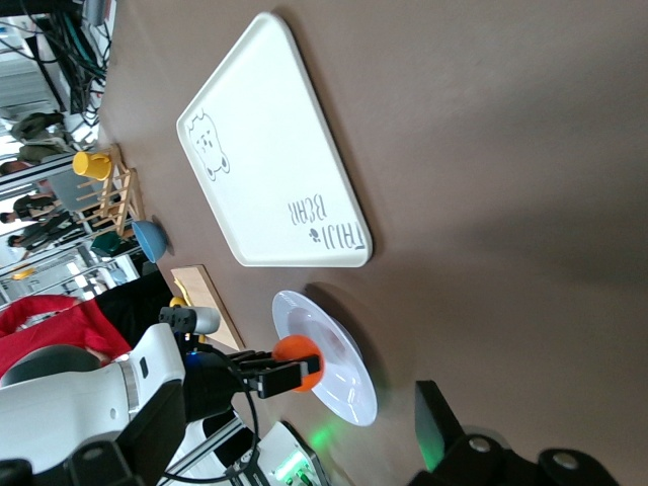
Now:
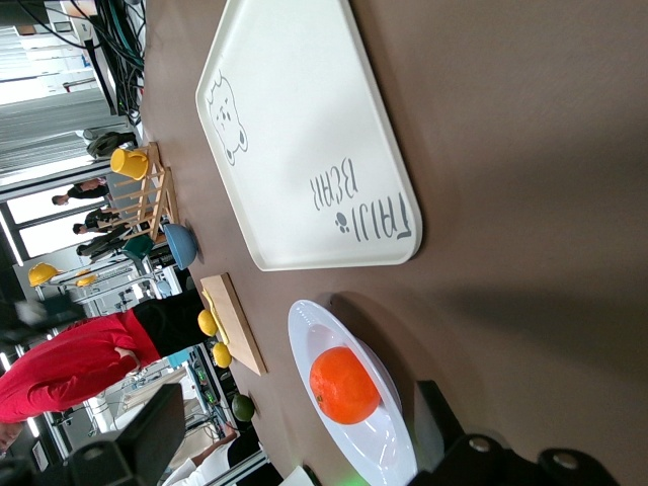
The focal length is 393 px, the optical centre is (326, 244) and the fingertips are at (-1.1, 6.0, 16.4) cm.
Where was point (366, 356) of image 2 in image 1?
[338, 329]
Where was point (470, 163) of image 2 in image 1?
[398, 209]
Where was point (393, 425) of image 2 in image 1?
[358, 373]
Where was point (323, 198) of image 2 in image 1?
[299, 218]
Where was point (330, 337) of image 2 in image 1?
[307, 316]
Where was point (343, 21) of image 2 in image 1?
[309, 101]
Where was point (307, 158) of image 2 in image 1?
[285, 188]
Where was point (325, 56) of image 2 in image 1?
[299, 123]
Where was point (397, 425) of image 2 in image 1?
[361, 373]
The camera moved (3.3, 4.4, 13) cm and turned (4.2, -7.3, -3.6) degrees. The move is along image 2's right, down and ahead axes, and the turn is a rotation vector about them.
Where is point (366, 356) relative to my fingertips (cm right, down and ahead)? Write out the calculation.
Match in image 1: (338, 329)
Lens distortion: small
Without the rotation = (338, 329) rotated by (-4.2, 7.3, 3.6) degrees = (383, 363)
Parallax in x = 383 - 366 = 17 px
Pixels from centre = 383 - 326 = 57 px
Depth = (focal length * move right - pixels from centre * move ahead) / parallax = (393 * 3.3 - 57 * 13) / 17 = (1296.9 - 741) / 17 = 555.9 / 17 = 32.7 cm
Right of the camera = (x - centre x) * depth / focal length = (366 - 326) * 32.7 / 393 = 3.3 cm
Down from the camera = (y - centre y) * depth / focal length = (356 - 244) * 32.7 / 393 = 9.3 cm
From the fingertips = (right, down, depth) - fingertips = (3.3, 9.3, 32.7) - (-1.1, 6.0, 16.4) = (4.4, 3.3, 16.3) cm
Between the fingers? no
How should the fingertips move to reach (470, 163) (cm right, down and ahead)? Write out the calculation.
Match in image 1: (398, 209)
Lens distortion: small
Without the rotation = (398, 209) rotated by (-4.2, 7.3, 3.6) degrees = (452, 244)
Parallax in y = 244 - 163 = 81 px
Pixels from centre = 244 - 244 = 0 px
Depth = (focal length * move down - pixels from centre * move ahead) / parallax = (393 * 4.4 - 0 * 13) / 81 = (1729.2 - 0) / 81 = 1729.2 / 81 = 21.3 cm
Right of the camera = (x - centre x) * depth / focal length = (470 - 326) * 21.3 / 393 = 7.8 cm
Down from the camera = (y - centre y) * depth / focal length = (163 - 244) * 21.3 / 393 = -4.4 cm
From the fingertips = (right, down, depth) - fingertips = (7.8, -4.4, 21.3) - (-1.1, 6.0, 16.4) = (8.9, -10.4, 4.9) cm
Between the fingers? no
